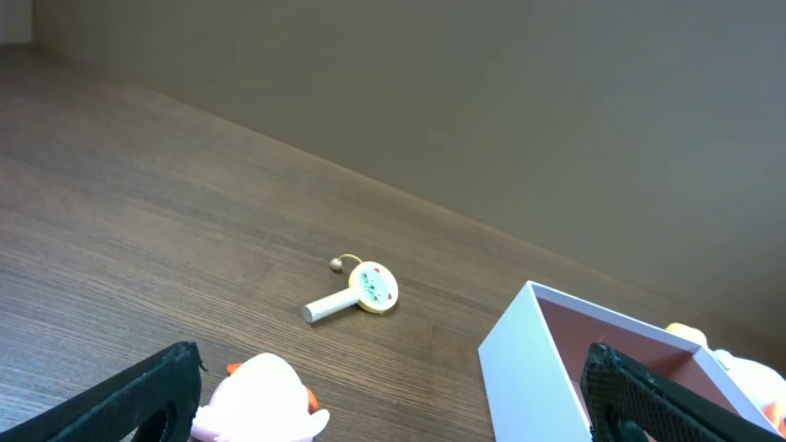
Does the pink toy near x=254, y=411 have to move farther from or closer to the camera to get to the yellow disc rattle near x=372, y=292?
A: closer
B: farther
B: farther
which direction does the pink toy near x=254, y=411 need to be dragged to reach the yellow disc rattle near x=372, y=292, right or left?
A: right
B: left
A: right
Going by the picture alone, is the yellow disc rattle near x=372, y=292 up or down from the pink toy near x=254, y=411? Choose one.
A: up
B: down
A: up
